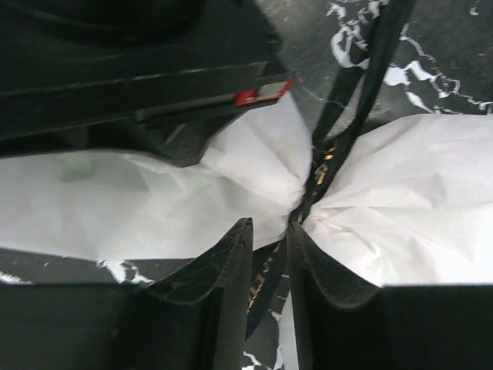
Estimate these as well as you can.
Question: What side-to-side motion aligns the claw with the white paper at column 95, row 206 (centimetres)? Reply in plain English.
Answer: Compared with the fingertips, the white paper at column 95, row 206 sits off to the side by 8.7 cm to the left.

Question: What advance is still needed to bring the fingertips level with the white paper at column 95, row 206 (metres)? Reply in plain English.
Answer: The forward offset of the white paper at column 95, row 206 from the gripper's fingertips along the gripper's pointing direction is 0.017 m.

